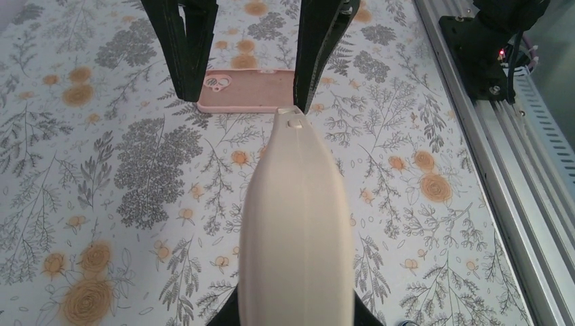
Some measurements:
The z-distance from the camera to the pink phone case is 42.6 cm.
